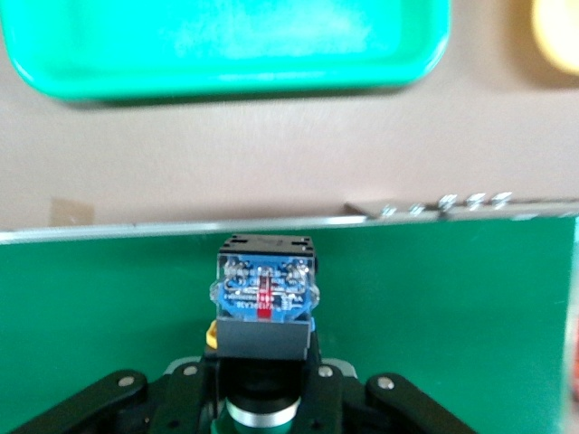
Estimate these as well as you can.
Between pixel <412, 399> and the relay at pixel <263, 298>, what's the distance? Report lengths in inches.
About 2.2 inches.
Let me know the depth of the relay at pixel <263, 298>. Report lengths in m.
I'd say 0.120 meters.
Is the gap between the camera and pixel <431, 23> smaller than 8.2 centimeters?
No
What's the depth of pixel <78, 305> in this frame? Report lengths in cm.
17.4 centimeters.
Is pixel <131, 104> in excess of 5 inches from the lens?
Yes
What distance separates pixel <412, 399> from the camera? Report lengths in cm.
Maybe 10.1 centimeters.
